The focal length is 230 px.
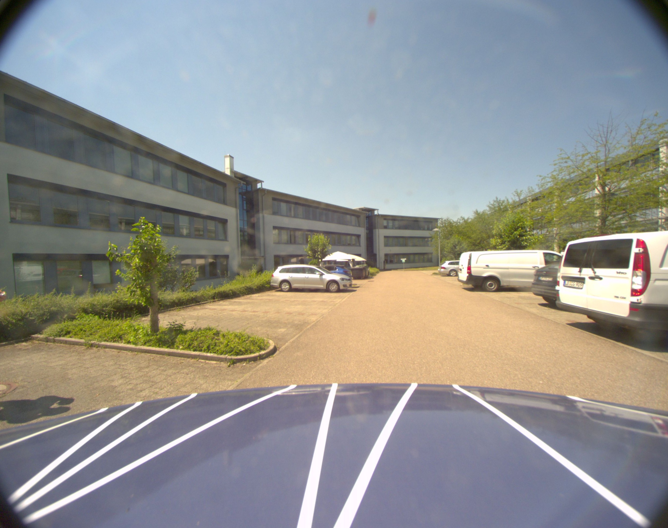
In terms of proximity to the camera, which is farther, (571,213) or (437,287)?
(571,213)

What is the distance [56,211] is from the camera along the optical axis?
1095 cm

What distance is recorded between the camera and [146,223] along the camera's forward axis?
48.4 feet

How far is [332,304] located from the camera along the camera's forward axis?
9.57 meters

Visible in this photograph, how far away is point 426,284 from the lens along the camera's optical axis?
15.6 meters

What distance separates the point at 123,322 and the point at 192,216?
514 inches

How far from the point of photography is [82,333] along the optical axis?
4.90m

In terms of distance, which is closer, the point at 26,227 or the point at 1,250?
the point at 1,250

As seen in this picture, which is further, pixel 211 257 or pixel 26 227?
pixel 211 257

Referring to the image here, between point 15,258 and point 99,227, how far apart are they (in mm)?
3382

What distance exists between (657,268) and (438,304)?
5476 millimetres

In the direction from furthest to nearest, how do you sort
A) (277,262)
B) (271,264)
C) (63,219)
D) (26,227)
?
1. (277,262)
2. (271,264)
3. (63,219)
4. (26,227)

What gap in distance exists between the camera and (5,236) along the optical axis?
368 inches

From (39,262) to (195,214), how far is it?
875cm

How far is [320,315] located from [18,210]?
44.8ft

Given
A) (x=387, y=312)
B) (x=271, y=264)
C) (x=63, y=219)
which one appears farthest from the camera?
(x=271, y=264)

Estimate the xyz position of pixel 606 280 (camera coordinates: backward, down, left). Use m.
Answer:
(-4.06, 0.23, -4.68)

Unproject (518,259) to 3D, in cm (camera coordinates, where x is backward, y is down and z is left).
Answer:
(-1029, -32, -802)

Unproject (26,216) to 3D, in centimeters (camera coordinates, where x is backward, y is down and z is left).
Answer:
(-1007, -214, 1328)

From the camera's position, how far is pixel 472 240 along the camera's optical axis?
1170 inches

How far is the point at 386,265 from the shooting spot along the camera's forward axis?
141ft

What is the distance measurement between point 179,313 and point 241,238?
17.5 m

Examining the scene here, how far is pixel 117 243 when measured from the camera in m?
13.0
